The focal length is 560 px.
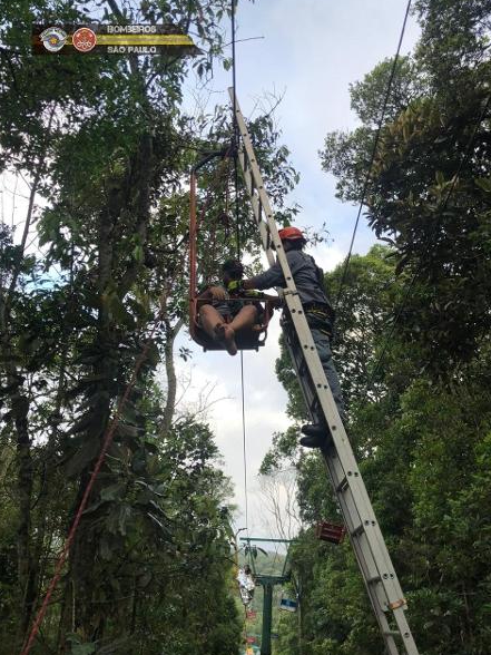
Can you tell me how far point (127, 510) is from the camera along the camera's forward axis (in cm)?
350

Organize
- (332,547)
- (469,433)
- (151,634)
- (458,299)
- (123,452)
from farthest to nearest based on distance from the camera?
(332,547)
(469,433)
(151,634)
(458,299)
(123,452)

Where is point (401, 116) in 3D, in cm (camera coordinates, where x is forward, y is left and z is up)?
(565, -157, 212)

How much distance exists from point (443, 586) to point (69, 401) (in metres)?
6.12

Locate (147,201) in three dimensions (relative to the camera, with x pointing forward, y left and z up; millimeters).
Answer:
(5089, 888, 1145)

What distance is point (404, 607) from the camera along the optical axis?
2395 millimetres

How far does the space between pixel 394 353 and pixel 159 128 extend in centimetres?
406

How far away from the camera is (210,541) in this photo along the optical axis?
5.73m

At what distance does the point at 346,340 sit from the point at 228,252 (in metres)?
8.20

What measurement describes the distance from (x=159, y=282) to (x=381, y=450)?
6328 mm

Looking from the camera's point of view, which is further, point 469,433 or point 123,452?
point 469,433

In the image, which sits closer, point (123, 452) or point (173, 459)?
point (123, 452)

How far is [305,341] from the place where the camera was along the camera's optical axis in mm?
3079

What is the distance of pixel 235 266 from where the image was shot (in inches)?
167

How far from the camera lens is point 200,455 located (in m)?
9.73

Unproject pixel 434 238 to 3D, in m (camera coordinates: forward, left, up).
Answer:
(5.11, -1.72, 0.80)

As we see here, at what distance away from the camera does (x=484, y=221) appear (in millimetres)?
4621

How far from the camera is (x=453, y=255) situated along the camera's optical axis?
5071 mm

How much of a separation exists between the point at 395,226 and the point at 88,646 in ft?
14.2

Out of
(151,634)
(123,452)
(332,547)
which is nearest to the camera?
(123,452)

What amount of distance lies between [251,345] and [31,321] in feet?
5.91

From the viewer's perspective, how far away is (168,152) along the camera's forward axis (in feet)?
19.8
